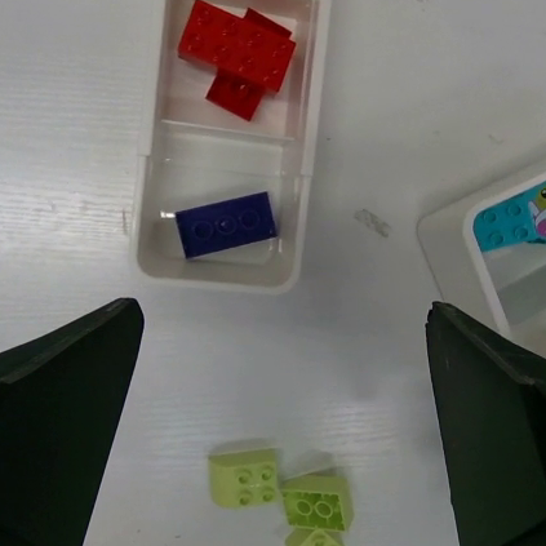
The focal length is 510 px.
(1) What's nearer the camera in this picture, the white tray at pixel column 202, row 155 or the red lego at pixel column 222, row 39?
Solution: The red lego
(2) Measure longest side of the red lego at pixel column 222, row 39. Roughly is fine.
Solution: 6 centimeters
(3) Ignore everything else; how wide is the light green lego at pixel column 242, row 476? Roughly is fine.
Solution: 5 centimeters
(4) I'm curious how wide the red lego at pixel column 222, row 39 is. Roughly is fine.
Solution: 3 centimeters
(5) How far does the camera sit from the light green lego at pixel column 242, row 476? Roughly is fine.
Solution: 35 centimeters
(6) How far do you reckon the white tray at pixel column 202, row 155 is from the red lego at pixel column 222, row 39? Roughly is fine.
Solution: 8 centimeters
